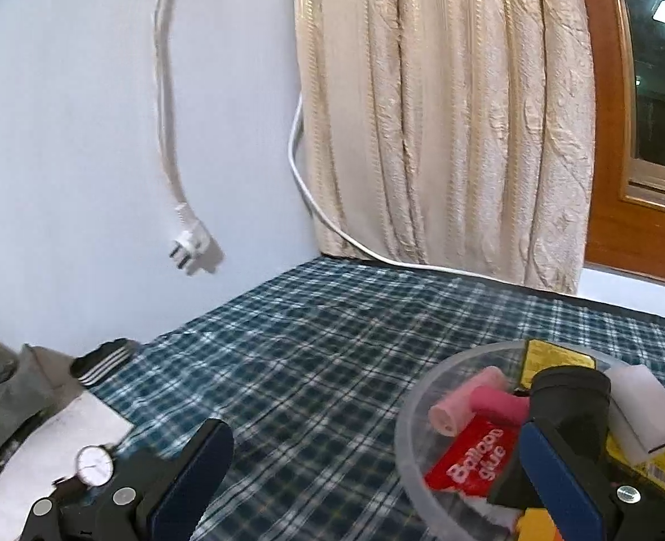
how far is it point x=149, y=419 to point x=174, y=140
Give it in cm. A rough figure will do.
31

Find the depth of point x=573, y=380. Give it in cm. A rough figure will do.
14

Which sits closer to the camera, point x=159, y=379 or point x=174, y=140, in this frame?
point x=159, y=379

